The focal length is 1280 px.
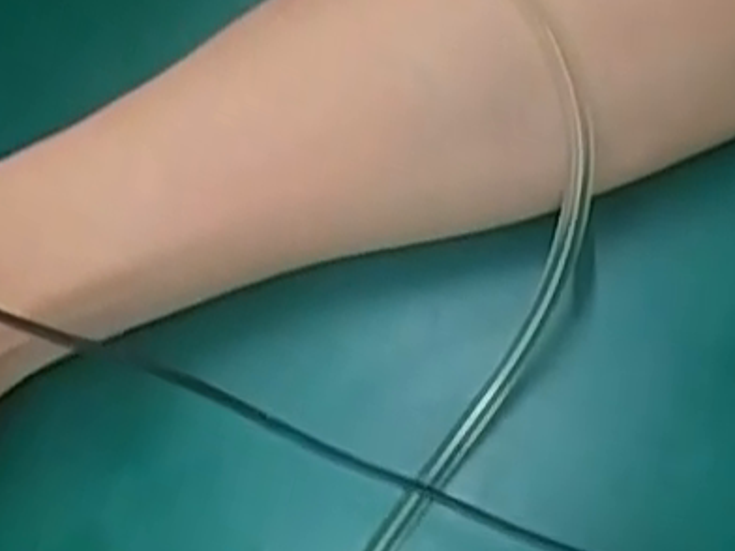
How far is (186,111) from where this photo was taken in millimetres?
302

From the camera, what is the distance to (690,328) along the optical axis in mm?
329

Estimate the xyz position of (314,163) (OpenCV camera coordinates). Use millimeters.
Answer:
(-12, -26, 295)

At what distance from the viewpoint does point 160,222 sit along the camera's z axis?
303mm

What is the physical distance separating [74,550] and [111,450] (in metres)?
0.03

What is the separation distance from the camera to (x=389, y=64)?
0.29 m

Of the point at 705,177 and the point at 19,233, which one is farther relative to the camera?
the point at 705,177

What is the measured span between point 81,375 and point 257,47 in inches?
3.60

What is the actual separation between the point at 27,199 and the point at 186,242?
36 millimetres

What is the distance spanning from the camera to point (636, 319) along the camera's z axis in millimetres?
327

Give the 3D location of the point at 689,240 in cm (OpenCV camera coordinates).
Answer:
(8.4, -0.9, 33.1)

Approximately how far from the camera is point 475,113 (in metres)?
0.29

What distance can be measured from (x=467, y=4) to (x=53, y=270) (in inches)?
4.45

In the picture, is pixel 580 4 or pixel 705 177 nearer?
pixel 580 4

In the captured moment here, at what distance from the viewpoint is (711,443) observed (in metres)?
0.32

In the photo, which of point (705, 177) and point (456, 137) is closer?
point (456, 137)

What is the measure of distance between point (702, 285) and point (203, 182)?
5.15 inches

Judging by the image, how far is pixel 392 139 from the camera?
11.52 inches

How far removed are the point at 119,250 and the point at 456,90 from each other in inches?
3.40

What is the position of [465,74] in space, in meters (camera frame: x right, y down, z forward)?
(0.022, -0.046, 0.289)

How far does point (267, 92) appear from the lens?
0.976ft
